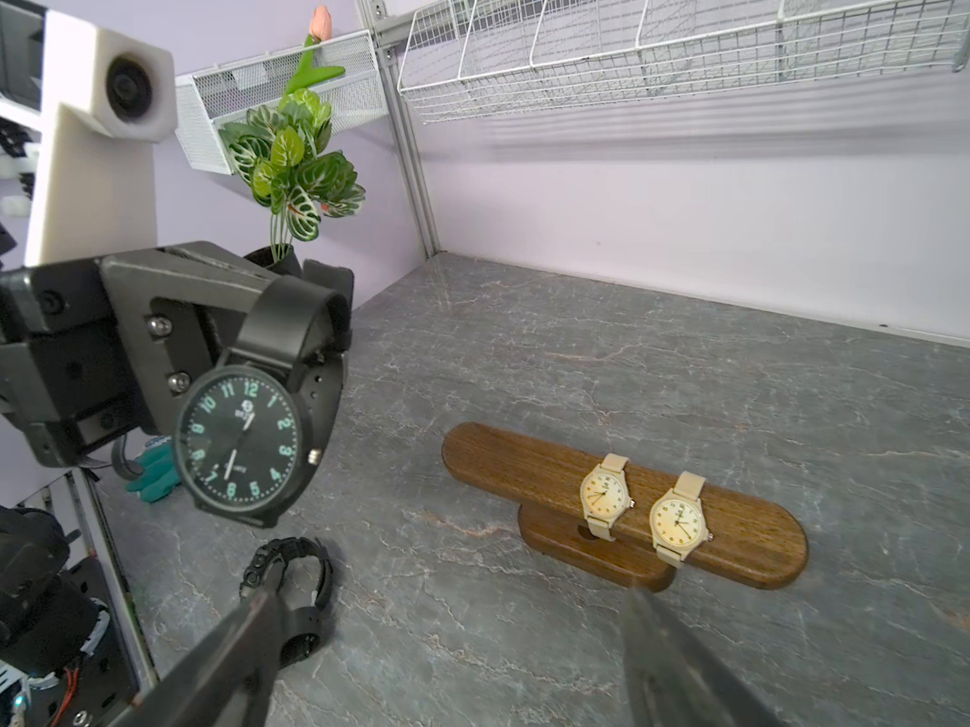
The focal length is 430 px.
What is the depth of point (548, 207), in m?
0.721
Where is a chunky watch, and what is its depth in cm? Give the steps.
Position in the image: (603, 489)
Opposite edges: (580, 501), (628, 494)
Size in the image = sqrt((628 - 580)^2 + (501 - 494)^2) = 49 px
Real size: about 3.2 cm
Depth = focal length * real size / size in the image = 430 * 3.2 / 49 = 28.1 cm
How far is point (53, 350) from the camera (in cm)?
14.2
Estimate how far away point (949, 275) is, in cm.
43.1
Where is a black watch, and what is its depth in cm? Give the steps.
Position in the image: (255, 422)
Opposite edges: (200, 377), (334, 421)
Size in the image = sqrt((334 - 200)^2 + (421 - 377)^2) = 141 px
Real size: about 4.0 cm
Depth = focal length * real size / size in the image = 430 * 4.0 / 141 = 12.2 cm
